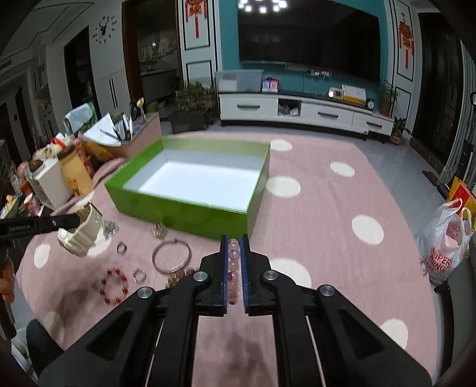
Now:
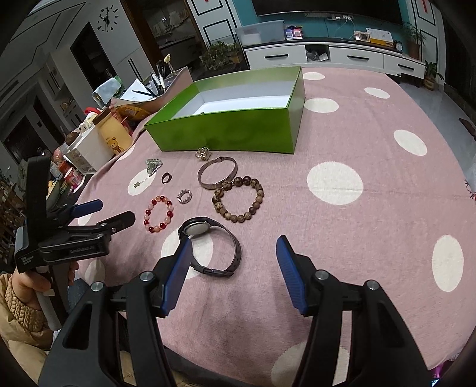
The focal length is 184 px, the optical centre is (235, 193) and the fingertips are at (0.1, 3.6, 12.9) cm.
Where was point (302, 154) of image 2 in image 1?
[255, 249]
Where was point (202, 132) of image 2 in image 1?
[158, 208]
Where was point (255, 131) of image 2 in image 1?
[211, 216]
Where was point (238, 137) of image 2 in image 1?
[194, 219]
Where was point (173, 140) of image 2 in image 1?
[131, 203]
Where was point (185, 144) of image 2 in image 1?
[142, 213]
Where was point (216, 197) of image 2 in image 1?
[169, 286]
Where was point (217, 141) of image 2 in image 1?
[173, 221]
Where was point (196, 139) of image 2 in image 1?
[152, 213]
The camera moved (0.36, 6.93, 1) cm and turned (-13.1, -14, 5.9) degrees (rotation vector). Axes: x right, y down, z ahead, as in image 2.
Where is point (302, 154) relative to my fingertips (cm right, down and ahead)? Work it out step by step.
Same point in image 1: (255, 249)
Lens distortion: too large to triangulate
Depth ~ 24.3 cm
Right of the camera ~ 9.4 cm
Down from the camera ~ -5.4 cm
Offset = (right, down, depth) - fingertips = (9.4, -5.4, 24.3) - (0.1, 3.6, 12.9) = (9.3, -9.0, 11.4) cm
Between the fingers? no
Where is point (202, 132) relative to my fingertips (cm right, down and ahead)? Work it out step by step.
Same point in image 1: (158, 208)
Lens distortion: too large to triangulate
Depth ~ 27.9 cm
Right of the camera ~ -5.3 cm
Down from the camera ~ -9.7 cm
Offset = (right, down, depth) - fingertips = (-5.3, -9.7, 27.9) - (0.1, 3.6, 12.9) = (-5.4, -13.3, 15.0) cm
Between the fingers? no
